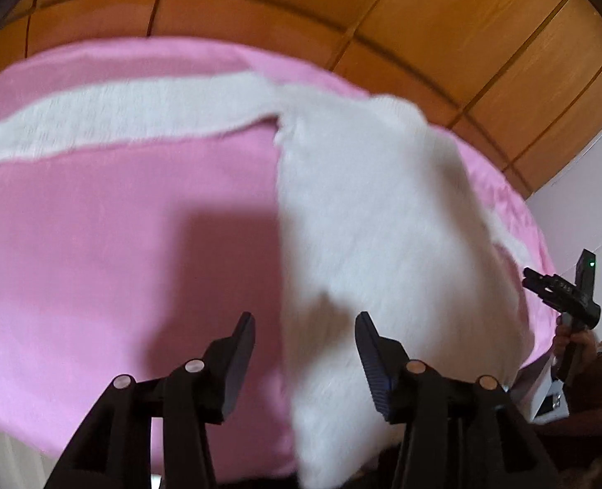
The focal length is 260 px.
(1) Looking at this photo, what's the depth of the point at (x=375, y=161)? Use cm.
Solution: Estimated at 29 centimeters.
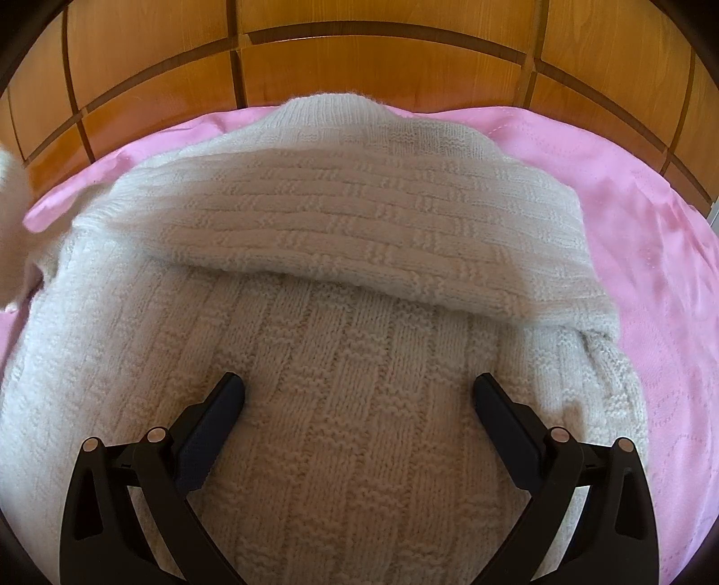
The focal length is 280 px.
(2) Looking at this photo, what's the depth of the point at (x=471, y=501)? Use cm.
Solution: Estimated at 8 centimeters.
